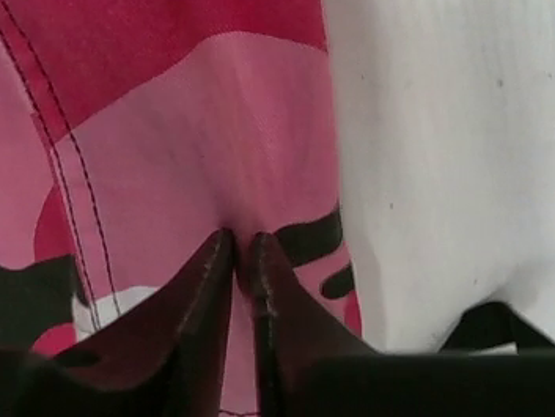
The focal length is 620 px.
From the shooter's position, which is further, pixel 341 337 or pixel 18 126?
pixel 18 126

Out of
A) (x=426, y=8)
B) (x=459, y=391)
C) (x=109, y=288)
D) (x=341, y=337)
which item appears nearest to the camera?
(x=459, y=391)

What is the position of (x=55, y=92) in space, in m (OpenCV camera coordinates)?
(-0.059, -0.031, 0.160)

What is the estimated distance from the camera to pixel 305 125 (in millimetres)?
160

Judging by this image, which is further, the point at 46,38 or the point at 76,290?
the point at 76,290

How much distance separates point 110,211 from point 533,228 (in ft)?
0.408

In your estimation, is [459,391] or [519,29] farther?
[519,29]

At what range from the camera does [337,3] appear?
0.149m

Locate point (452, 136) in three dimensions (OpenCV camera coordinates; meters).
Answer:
(0.047, -0.020, 0.168)

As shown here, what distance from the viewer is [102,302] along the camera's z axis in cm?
19.7

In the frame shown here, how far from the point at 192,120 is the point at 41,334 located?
0.101m

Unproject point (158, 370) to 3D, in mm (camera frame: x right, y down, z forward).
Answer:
(-13, 17, 67)

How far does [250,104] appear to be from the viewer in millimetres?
155

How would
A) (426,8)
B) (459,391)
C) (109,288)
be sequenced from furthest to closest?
(109,288), (426,8), (459,391)

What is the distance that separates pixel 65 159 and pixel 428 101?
0.101 m

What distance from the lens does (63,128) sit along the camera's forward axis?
6.55 inches

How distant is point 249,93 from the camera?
0.154 metres

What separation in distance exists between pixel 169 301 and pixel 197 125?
7.3 centimetres

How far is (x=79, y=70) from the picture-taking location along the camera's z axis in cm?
15.6

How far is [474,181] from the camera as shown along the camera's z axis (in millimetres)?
176

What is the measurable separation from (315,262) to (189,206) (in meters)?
0.040

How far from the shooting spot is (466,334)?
0.677 ft
